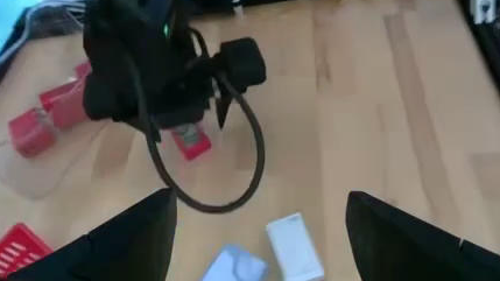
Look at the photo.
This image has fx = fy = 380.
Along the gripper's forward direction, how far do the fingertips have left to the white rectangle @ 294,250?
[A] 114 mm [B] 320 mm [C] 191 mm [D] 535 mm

[C]

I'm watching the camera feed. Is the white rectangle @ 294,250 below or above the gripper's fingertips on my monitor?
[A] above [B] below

[B]

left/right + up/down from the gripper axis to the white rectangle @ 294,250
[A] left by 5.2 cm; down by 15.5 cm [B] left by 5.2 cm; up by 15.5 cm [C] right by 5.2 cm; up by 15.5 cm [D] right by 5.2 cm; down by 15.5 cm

[D]

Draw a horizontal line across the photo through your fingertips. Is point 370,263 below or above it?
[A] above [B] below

[B]

